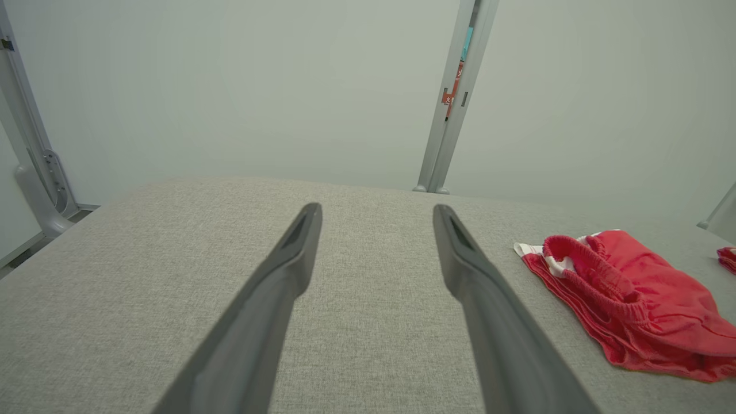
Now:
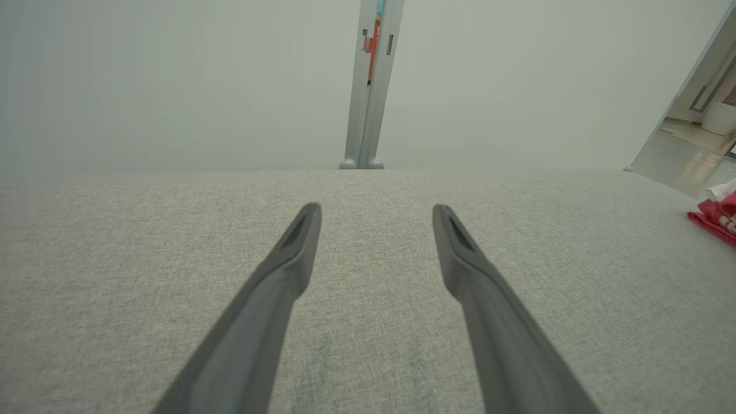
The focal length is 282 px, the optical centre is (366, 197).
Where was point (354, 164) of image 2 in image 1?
[424, 190]
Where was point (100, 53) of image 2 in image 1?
[261, 97]
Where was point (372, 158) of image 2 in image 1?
[440, 186]
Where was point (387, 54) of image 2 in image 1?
[462, 106]
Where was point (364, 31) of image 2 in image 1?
[445, 89]
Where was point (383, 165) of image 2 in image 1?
[448, 192]
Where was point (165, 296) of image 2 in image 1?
[334, 243]
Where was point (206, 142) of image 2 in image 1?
[316, 163]
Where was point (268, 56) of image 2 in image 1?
[371, 105]
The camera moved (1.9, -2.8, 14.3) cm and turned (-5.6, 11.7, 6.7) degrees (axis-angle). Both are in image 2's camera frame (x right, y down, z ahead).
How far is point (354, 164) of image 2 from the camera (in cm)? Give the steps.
Match in image 1: (424, 190)
Lens distortion: small
Corrected for the turn = (424, 190) rotated by (5.6, -11.7, -6.7) degrees = (363, 159)
Shift in x = 363 − 354 = 9 px, too small to triangulate
Estimated depth ≈ 65.0 cm
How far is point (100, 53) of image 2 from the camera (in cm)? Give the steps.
Match in image 1: (261, 97)
Lens distortion: too large to triangulate
Estimated depth ≈ 42.3 cm
